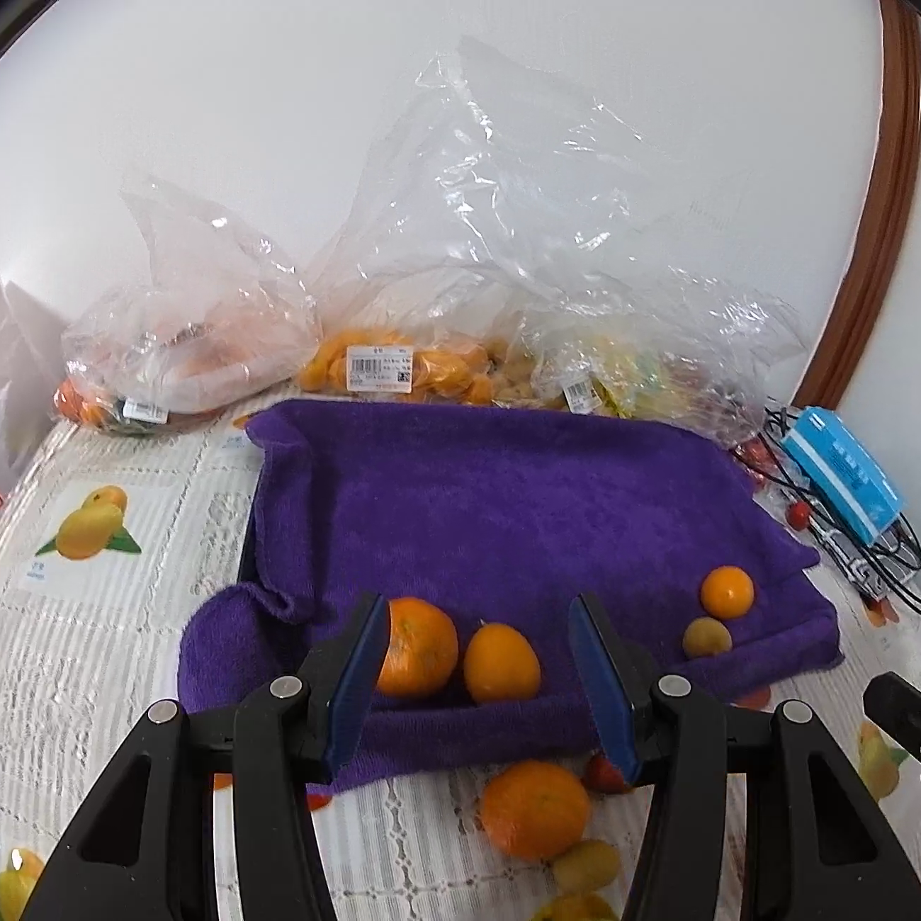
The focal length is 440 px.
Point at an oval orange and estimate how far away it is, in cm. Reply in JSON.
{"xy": [501, 663], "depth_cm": 16.4}
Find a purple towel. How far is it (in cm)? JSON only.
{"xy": [522, 496], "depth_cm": 28.6}
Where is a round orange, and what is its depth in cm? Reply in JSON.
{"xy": [416, 646], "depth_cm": 15.9}
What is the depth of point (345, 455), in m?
0.271
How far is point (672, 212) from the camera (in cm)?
37.5
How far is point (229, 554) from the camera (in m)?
0.208
